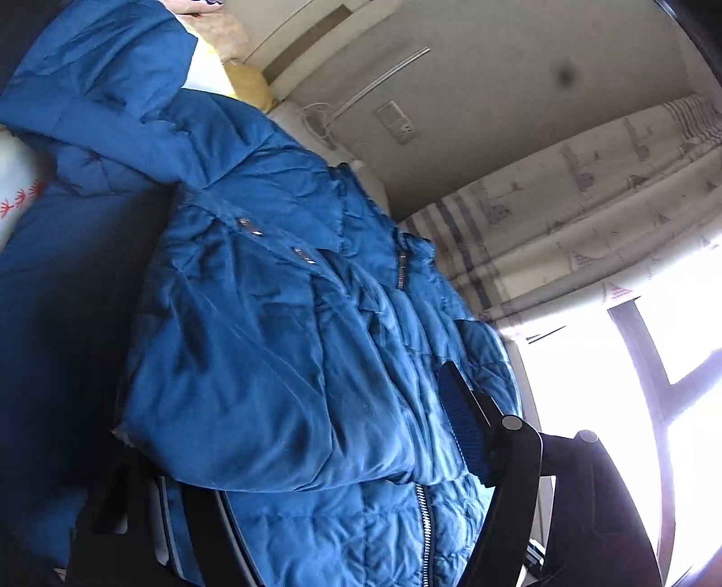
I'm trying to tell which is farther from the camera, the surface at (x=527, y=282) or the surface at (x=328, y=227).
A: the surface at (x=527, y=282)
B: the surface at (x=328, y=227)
A
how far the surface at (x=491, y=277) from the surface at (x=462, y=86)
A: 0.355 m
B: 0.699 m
B
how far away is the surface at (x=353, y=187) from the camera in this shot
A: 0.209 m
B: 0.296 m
B
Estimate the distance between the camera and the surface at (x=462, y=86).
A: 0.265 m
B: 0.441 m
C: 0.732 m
C
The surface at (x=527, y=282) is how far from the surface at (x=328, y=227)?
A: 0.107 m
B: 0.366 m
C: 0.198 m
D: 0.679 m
D
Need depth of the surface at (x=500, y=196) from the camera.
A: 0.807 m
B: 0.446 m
A
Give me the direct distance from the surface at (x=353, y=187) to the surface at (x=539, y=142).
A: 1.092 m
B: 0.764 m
A
